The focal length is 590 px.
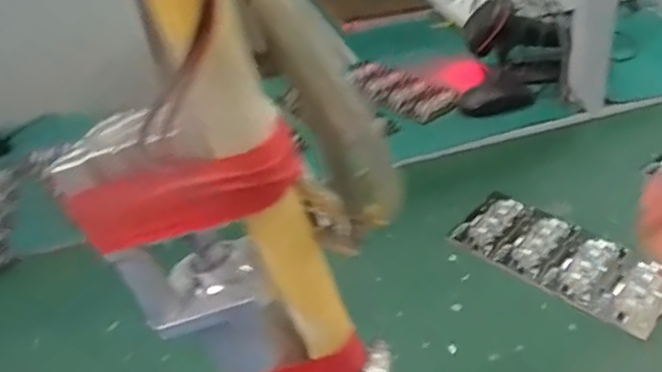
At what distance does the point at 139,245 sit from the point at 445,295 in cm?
43.8

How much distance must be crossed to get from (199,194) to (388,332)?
406mm

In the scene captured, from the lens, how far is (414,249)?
621mm

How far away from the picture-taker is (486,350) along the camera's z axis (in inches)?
20.19

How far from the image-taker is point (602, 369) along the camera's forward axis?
18.46 inches

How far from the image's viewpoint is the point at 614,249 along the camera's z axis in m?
0.580

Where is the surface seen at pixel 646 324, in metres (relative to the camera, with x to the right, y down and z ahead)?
(0.287, 0.128, 0.505)

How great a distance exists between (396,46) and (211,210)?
4.117 feet

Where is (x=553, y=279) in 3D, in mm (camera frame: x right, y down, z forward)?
(223, 94, 565)

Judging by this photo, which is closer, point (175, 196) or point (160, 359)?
point (175, 196)

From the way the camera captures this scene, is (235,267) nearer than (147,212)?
No

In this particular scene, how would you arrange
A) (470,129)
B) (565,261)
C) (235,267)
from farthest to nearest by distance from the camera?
(470,129) > (565,261) > (235,267)

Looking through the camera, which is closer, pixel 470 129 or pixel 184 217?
pixel 184 217

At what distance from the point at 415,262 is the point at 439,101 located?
13.52 inches

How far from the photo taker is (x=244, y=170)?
153mm

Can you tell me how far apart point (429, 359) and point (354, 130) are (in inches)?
16.91

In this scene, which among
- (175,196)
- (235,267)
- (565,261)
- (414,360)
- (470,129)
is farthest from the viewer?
(470,129)

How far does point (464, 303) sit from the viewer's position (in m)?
0.562

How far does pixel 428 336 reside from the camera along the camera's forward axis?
1.748 ft

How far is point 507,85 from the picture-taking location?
2.839 feet

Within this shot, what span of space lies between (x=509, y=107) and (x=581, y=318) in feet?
1.298

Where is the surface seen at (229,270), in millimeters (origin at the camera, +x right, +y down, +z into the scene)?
(-30, 26, 198)

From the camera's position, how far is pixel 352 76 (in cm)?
95.5
